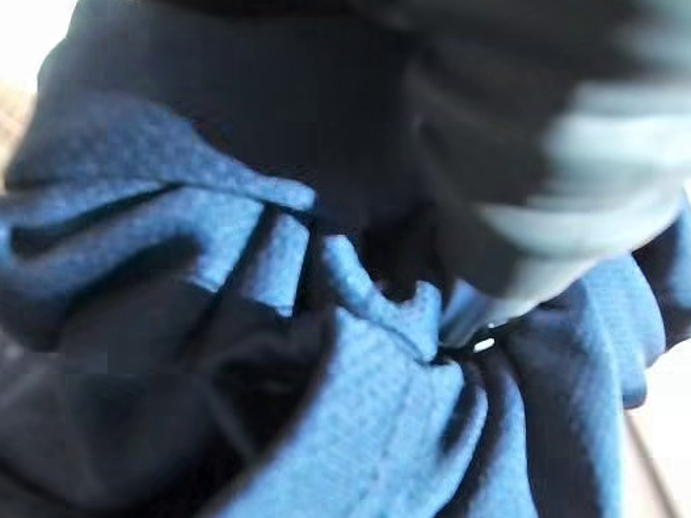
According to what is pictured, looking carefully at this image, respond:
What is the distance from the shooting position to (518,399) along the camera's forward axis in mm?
74

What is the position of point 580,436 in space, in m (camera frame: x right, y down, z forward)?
(0.039, 0.030, 0.070)

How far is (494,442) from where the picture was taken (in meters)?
0.071

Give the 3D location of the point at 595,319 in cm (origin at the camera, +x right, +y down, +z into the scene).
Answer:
(4.8, 1.2, 8.1)

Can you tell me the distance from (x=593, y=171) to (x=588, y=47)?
1.7cm

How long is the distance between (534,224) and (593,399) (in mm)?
32

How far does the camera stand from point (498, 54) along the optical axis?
5.2 cm

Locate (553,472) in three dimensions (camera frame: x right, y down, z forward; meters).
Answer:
(0.035, 0.036, 0.068)

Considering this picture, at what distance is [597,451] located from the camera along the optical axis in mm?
69

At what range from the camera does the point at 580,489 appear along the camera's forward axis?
67 mm

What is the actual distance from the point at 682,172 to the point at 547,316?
31mm

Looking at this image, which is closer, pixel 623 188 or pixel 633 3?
pixel 633 3

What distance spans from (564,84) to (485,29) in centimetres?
1.1

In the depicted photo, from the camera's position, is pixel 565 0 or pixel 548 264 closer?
pixel 565 0

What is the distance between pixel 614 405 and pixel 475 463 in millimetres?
38

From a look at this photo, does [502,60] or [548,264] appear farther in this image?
[548,264]

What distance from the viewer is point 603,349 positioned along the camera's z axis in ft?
0.259

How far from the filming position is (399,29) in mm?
71

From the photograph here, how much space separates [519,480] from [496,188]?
0.049 metres

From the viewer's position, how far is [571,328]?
7.8 cm

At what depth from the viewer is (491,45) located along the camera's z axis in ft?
0.171
